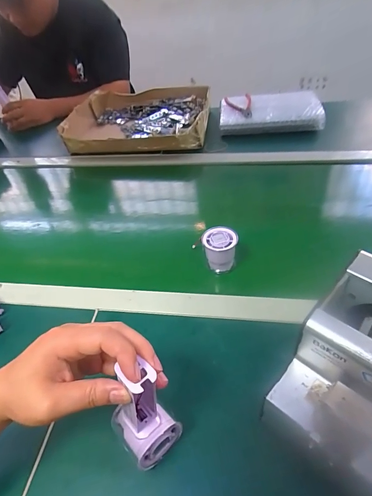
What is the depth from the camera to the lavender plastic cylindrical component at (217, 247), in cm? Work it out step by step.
Edge pixels: (219, 226), (219, 273)
True span across the view ~ 7.8 cm
Span in the image = 273 - 226 = 47 px
Focal length ~ 320 px
Depth = focal length * true span / span in the image = 320 * 7.8 / 47 = 53.1 cm
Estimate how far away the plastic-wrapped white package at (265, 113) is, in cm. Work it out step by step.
Edge pixels: (219, 116), (324, 110)
True span across the view ~ 29.6 cm
Span in the image = sqrt((324 - 219)**2 + (116 - 110)**2) = 105 px
Depth = focal length * true span / span in the image = 320 * 29.6 / 105 = 90.2 cm
